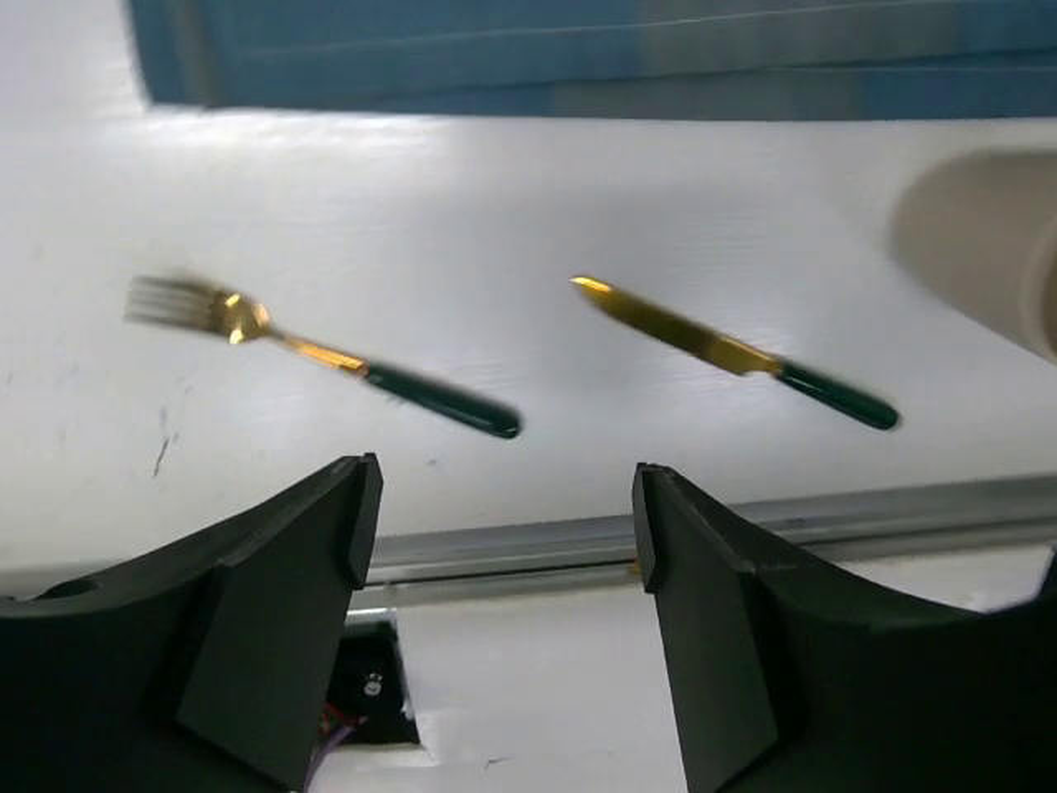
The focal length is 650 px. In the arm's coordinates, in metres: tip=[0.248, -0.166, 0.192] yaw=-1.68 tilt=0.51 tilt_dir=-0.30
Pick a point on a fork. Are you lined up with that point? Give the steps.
Fork: pixel (192, 304)
Spot straight below the gripper: (479, 300)
Gap right in the picture: about -0.135 m
Gap up in the picture: about 0.000 m
Picture right, in the arm's axes = (cos(yaw), sin(yaw)) = (cos(-1.68), sin(-1.68)) = (-0.109, -0.994)
Picture up, in the arm's axes = (-sin(yaw), cos(yaw)) = (0.994, -0.109)
Move = gap right * picture right + gap up * picture up = -0.135 * (-0.109, -0.994) + 0.000 * (0.994, -0.109) = (0.015, 0.134) m
New position = tip + move = (0.248, -0.166) + (0.015, 0.134) = (0.263, -0.032) m
Distance to move = sqrt(0.015^2 + 0.134^2) = 0.135 m
Lined up (within 0.02 m)? 0.135 >= 0.02, so no
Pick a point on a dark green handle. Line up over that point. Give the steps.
Dark green handle: pixel (831, 392)
Spot straight below the gripper: (479, 300)
Gap right in the picture: about 0.187 m
Gap up in the picture: about -0.052 m
Picture right, in the arm's axes = (cos(yaw), sin(yaw)) = (cos(-1.68), sin(-1.68)) = (-0.109, -0.994)
Picture up, in the arm's axes = (-sin(yaw), cos(yaw)) = (0.994, -0.109)
Move = gap right * picture right + gap up * picture up = 0.187 * (-0.109, -0.994) + (-0.052) * (0.994, -0.109) = (-0.072, -0.180) m
New position = tip + move = (0.248, -0.166) + (-0.072, -0.180) = (0.176, -0.346) m
Distance to move = sqrt((-0.072)^2 + (-0.180)^2) = 0.194 m
Lined up before moving (within 0.02 m)? 0.194 >= 0.02, so no
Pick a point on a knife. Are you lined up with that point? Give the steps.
Knife: pixel (714, 347)
Spot straight below the gripper: (479, 300)
Gap right in the picture: about 0.120 m
Gap up in the picture: about -0.026 m
Picture right, in the arm's axes = (cos(yaw), sin(yaw)) = (cos(-1.68), sin(-1.68)) = (-0.109, -0.994)
Picture up, in the arm's axes = (-sin(yaw), cos(yaw)) = (0.994, -0.109)
Move = gap right * picture right + gap up * picture up = 0.120 * (-0.109, -0.994) + (-0.026) * (0.994, -0.109) = (-0.039, -0.116) m
New position = tip + move = (0.248, -0.166) + (-0.039, -0.116) = (0.209, -0.282) m
Distance to move = sqrt((-0.039)^2 + (-0.116)^2) = 0.122 m
Lined up (within 0.02 m)? 0.122 >= 0.02, so no
